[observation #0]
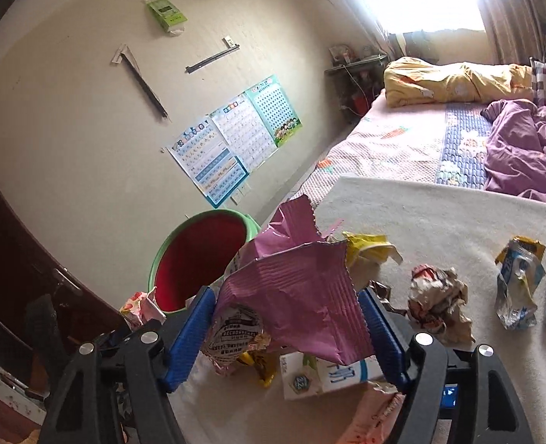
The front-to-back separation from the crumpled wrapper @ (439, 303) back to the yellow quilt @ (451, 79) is 80.0 cm.
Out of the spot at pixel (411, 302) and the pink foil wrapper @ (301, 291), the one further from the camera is the spot at pixel (411, 302).
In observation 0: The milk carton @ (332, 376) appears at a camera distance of 18.3 cm.
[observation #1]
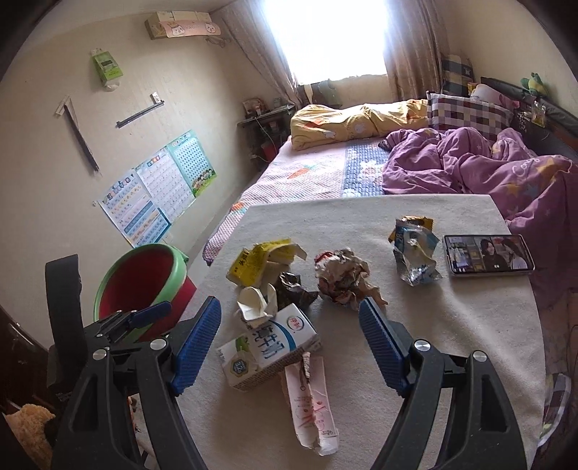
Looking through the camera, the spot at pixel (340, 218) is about 39.2 cm away.
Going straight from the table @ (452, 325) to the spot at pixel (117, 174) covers 181.8 cm.
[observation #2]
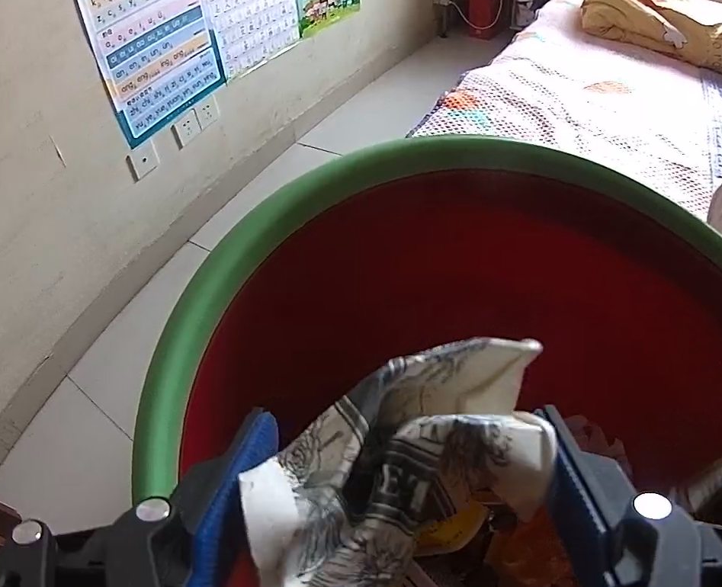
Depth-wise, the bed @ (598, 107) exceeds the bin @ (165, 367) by 81.8 cm.
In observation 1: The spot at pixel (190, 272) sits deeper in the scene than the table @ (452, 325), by 159.2 cm.
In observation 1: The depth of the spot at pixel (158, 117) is 142.6 cm.
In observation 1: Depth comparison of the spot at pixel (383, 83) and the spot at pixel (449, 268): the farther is the spot at pixel (383, 83).
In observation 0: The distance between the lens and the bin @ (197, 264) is 52.2 cm.
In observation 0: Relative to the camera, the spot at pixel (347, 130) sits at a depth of 252.4 cm.
